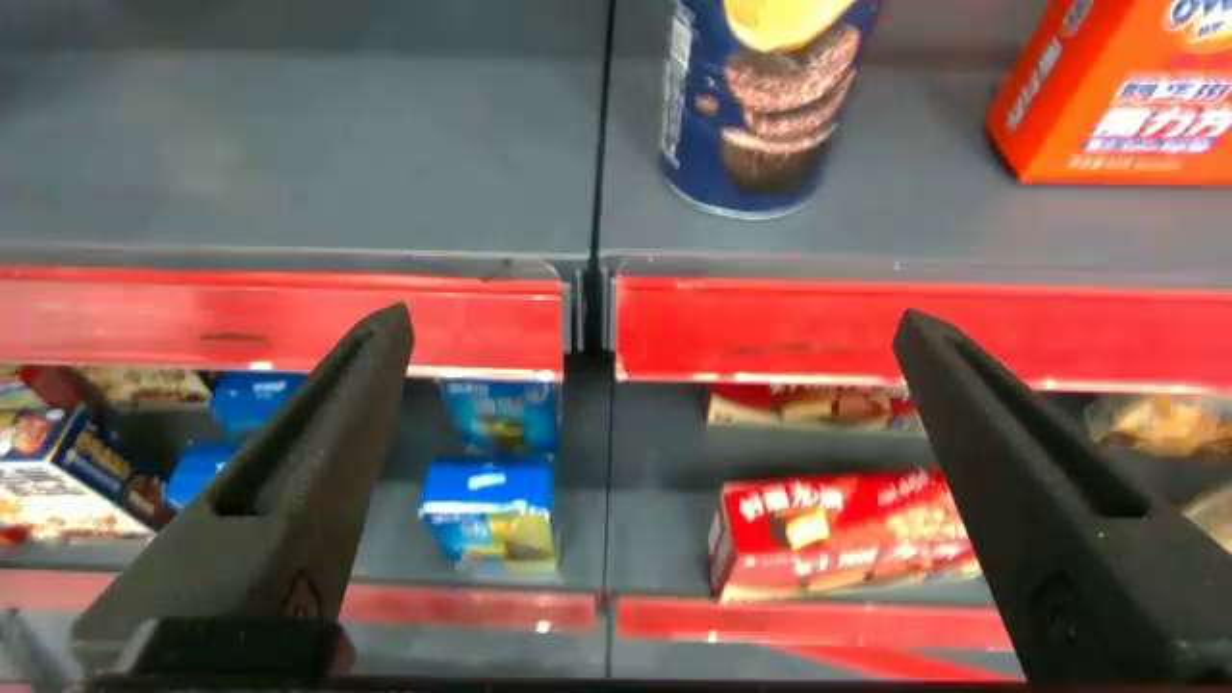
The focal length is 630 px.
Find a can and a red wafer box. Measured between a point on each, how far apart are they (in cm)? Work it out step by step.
Can: pixel (763, 54), depth ≈ 19.1 cm
Red wafer box: pixel (815, 536), depth ≈ 46.7 cm
Difference in the image plane ≈ 25.3 cm
Depth difference = 46.7 − 19.1 = 27.6 cm
Distance = √(difference in the image plane² + depth difference²) = √(25.3² + 27.6²) = 37.4 cm
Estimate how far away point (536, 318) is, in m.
0.236
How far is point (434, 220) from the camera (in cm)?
24.5
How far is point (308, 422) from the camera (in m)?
0.091
